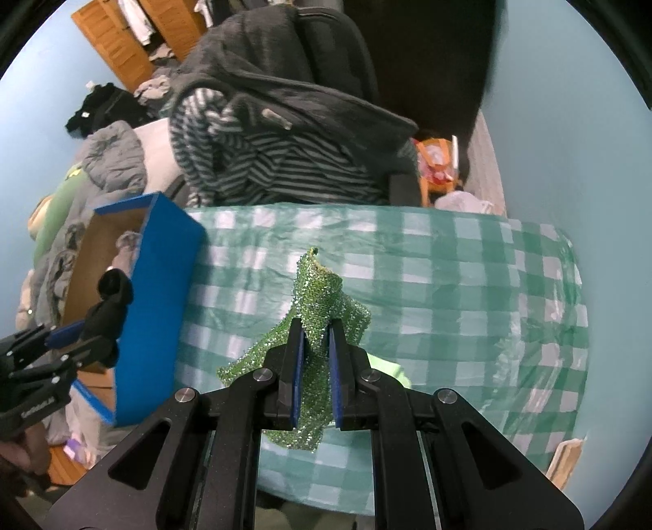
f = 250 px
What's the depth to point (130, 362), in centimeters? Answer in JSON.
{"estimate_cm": 22.1}
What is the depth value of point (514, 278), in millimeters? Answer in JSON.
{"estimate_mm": 241}
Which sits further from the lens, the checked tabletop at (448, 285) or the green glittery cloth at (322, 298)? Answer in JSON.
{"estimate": "checked tabletop"}
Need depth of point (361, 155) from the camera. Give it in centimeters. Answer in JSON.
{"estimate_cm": 42.0}
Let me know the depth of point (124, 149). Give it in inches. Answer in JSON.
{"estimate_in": 36.8}
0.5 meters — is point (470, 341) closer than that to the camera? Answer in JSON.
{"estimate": true}
